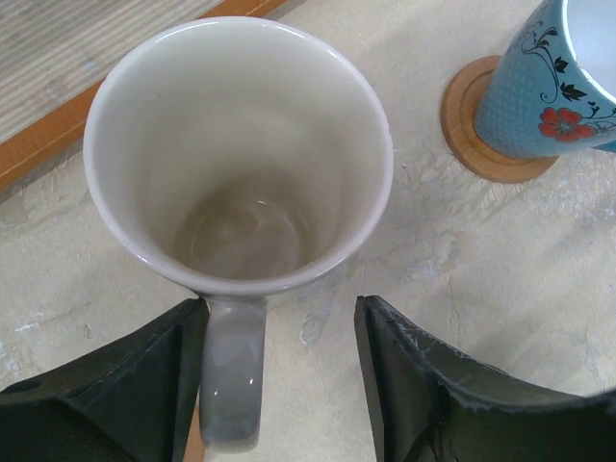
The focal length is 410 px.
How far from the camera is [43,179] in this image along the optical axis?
0.252 m

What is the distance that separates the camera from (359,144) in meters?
0.142

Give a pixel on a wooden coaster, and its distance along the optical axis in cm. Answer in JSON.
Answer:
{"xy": [478, 143], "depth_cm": 27.8}

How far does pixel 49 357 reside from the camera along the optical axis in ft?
0.783

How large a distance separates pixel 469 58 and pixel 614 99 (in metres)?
0.137

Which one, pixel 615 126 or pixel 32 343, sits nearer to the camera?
pixel 615 126

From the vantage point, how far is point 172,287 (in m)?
0.251

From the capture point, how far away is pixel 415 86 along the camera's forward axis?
286mm

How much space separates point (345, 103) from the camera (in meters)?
0.141

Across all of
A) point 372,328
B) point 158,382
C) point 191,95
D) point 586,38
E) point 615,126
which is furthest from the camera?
point 586,38

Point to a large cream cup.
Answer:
(238, 154)

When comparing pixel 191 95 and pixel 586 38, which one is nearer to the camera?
pixel 191 95

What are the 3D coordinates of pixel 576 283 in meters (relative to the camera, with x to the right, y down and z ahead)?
(0.181, 0.035, 0.278)

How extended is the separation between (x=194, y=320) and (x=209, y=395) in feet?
0.074

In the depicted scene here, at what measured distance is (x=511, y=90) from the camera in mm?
218

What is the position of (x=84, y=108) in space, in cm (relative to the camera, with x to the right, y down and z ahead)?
(-13.0, -7.1, 23.8)

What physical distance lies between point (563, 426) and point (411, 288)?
0.232 meters

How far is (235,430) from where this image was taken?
11.5cm

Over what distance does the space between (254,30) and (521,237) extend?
22.8cm
